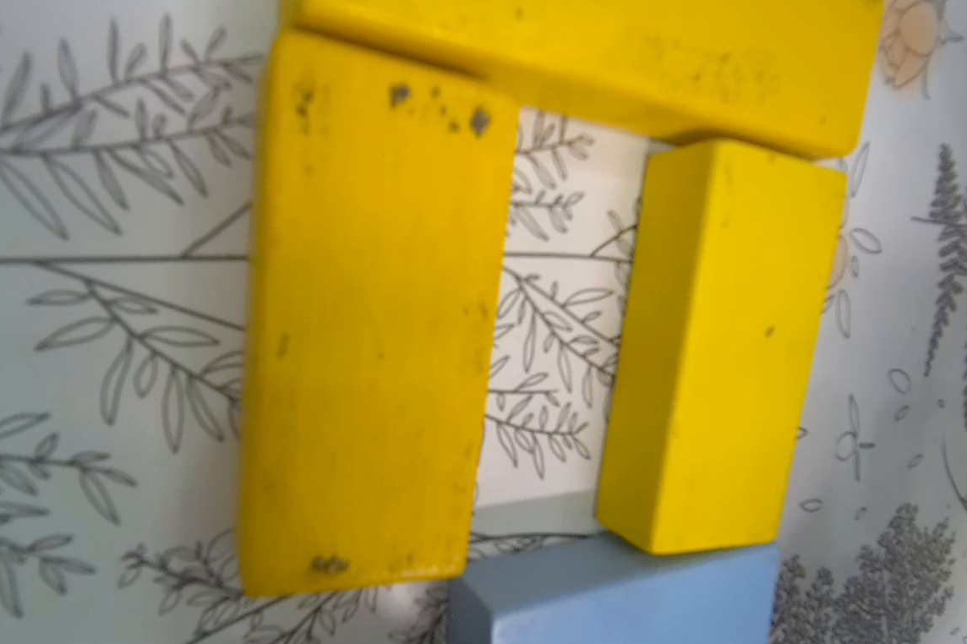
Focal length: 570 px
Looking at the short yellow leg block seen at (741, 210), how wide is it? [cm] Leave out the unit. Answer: 3.2
